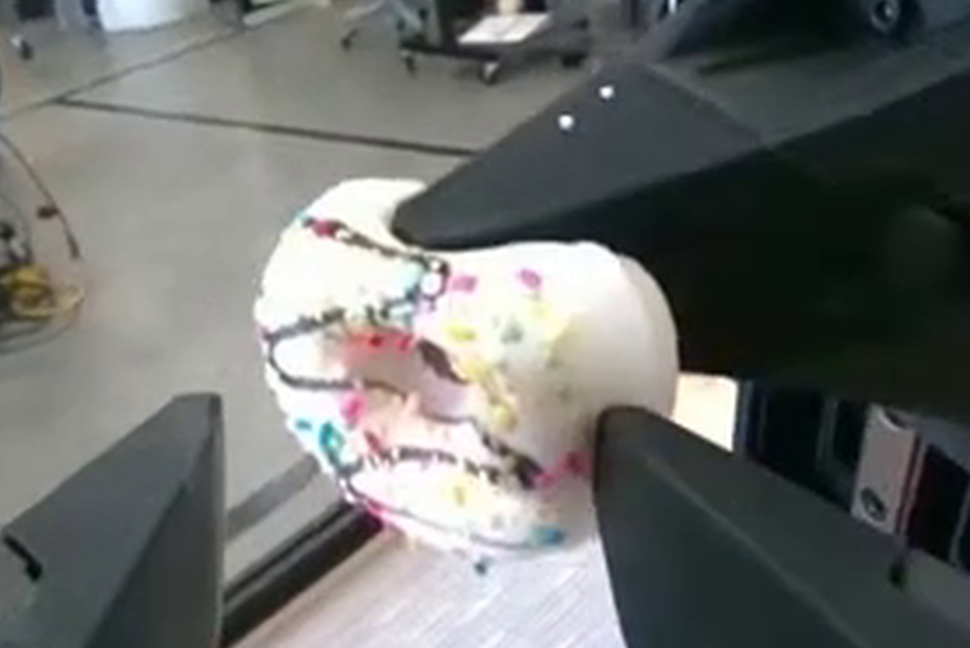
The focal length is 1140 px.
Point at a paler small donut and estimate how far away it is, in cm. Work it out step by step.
Pixel: (456, 359)
Edge pixels: (400, 526), (498, 248)
Apparent size = √((498 − 400)² + (526 − 248)²) = 295 px
Real size ≈ 3.1 cm
Distance = focal length × real size / apparent size = 1140 × 3.1 / 295 = 12.0 cm
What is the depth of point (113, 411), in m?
2.806
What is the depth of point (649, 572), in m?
0.094
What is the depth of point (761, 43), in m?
0.138
